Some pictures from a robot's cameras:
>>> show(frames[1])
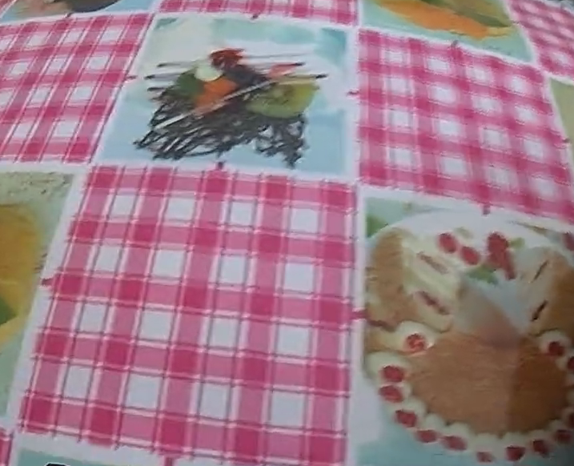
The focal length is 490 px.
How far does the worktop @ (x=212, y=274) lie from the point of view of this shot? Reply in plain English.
Seen from the camera, the worktop @ (x=212, y=274) lies at a depth of 0.195 metres.

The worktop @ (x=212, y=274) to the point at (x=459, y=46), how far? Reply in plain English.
Straight-line distance, the worktop @ (x=212, y=274) to the point at (x=459, y=46): 0.220 metres.

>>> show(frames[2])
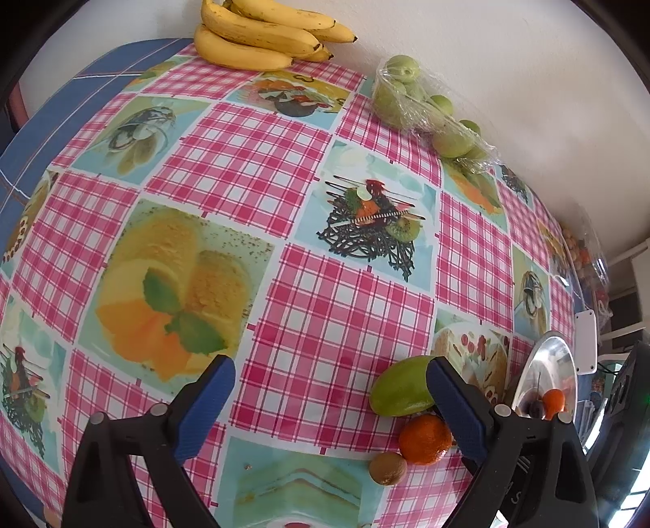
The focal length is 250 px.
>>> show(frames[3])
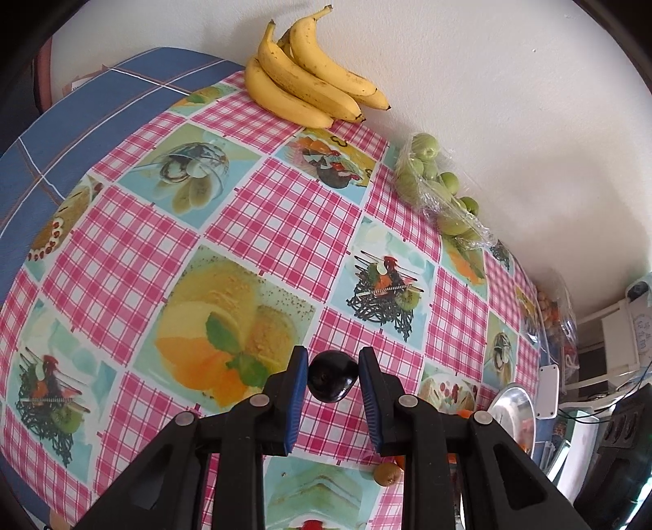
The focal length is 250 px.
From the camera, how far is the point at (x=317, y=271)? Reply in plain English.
The distance from the camera to the point at (x=317, y=271) is 0.231 metres.

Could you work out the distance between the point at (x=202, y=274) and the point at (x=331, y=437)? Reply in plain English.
The vector from the point at (x=202, y=274) to the point at (x=331, y=437) has a length of 0.172 metres.

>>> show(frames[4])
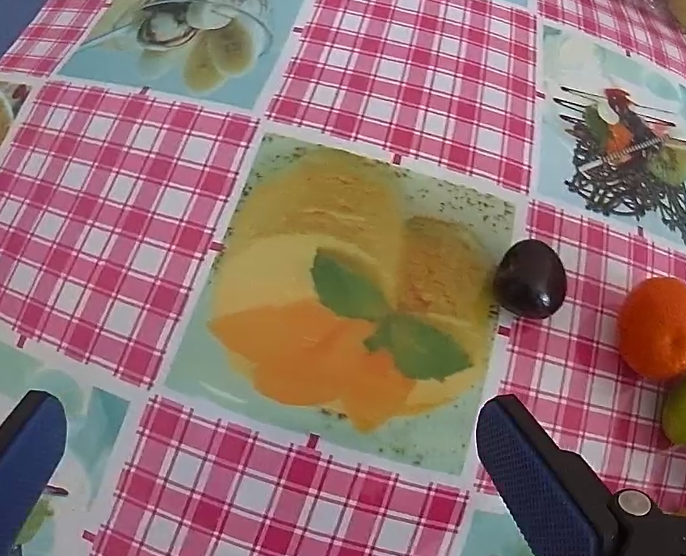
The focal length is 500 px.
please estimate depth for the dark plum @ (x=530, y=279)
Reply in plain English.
Relative to the camera, the dark plum @ (x=530, y=279) sits at a depth of 0.175 metres.

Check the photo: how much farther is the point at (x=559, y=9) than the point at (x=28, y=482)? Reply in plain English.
The depth gap between the point at (x=28, y=482) and the farther point at (x=559, y=9) is 0.175 metres.

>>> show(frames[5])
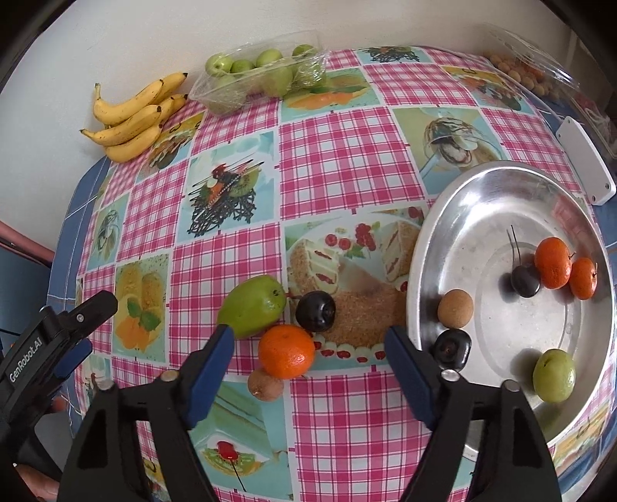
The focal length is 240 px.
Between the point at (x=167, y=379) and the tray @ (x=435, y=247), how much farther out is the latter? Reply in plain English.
Along the viewing axis, the tray @ (x=435, y=247) lies beyond the point at (x=167, y=379) by 0.074 metres.

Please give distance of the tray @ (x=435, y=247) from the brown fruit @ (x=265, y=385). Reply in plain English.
Straight-line distance, the tray @ (x=435, y=247) to the brown fruit @ (x=265, y=385): 0.147 metres.

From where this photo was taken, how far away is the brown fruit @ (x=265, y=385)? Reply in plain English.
The camera sees the brown fruit @ (x=265, y=385) at a depth of 0.144 metres.

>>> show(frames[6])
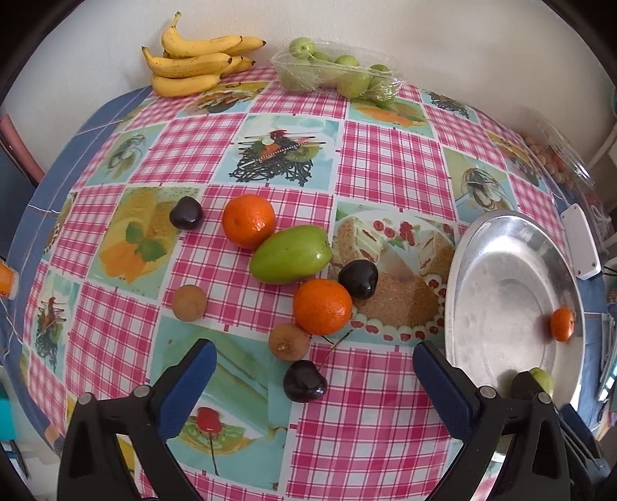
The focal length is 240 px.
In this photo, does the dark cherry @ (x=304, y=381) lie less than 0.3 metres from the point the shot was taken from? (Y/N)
Y

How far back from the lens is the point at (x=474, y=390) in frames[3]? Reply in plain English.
The distance from the camera to the point at (x=474, y=390) in frames[3] comes out to 0.276 metres.

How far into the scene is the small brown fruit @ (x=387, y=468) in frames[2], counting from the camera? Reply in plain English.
The depth of the small brown fruit @ (x=387, y=468) in frames[2] is 0.125 metres.

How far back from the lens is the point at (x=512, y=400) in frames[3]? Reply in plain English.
The estimated depth of the point at (x=512, y=400) in frames[3] from the camera is 0.290 metres.

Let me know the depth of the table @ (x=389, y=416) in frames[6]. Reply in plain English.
The depth of the table @ (x=389, y=416) in frames[6] is 0.141 metres.

